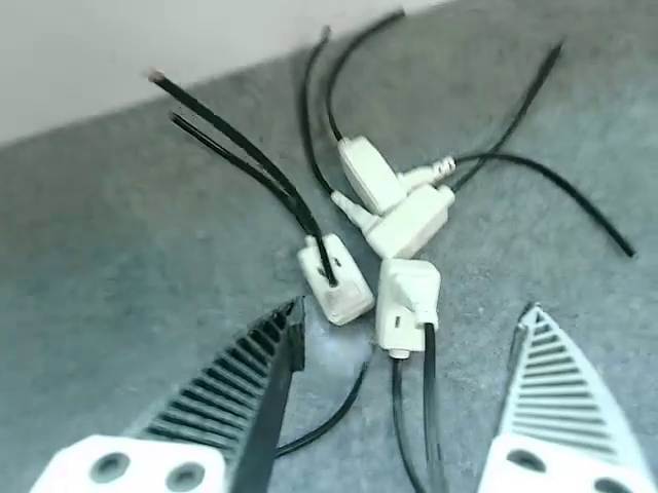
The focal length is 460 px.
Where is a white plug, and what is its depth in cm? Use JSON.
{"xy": [343, 302], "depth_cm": 26.7}
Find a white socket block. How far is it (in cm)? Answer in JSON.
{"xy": [373, 180], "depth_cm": 27.2}
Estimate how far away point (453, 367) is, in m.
0.265
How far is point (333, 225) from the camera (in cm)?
30.0
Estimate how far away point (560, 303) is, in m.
0.264
